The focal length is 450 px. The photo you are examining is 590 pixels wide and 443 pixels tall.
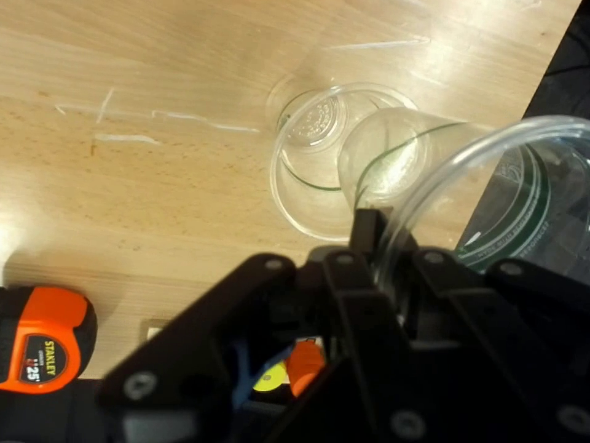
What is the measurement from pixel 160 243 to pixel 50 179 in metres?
0.085

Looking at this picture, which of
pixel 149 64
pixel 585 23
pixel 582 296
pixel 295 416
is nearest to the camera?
pixel 295 416

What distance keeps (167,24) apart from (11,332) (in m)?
0.220

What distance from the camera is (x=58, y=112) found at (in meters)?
0.288

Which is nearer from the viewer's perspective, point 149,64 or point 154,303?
point 149,64

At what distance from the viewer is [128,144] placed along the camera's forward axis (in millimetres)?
305

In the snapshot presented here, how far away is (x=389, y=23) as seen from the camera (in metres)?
0.304

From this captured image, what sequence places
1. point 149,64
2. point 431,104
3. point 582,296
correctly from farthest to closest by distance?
1. point 431,104
2. point 149,64
3. point 582,296

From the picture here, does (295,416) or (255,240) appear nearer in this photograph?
(295,416)

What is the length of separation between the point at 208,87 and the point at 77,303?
0.180 metres

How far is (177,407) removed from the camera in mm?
75

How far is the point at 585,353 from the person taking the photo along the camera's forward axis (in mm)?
103

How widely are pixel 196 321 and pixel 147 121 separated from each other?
23.4 cm

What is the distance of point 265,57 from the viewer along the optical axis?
298mm

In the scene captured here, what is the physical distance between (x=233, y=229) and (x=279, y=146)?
74 mm

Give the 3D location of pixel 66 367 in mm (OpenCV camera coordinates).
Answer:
(-155, 100, 309)

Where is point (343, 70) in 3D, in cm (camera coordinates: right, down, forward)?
(3.3, -10.4, 31.0)

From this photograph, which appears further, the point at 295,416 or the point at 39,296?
the point at 39,296

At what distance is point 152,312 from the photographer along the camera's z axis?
36.7 cm

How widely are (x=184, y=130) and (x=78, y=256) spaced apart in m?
0.123

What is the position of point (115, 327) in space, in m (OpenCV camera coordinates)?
(-0.145, 0.085, 0.365)

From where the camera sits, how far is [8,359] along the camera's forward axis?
300 millimetres

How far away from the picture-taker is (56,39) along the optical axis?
0.271 metres
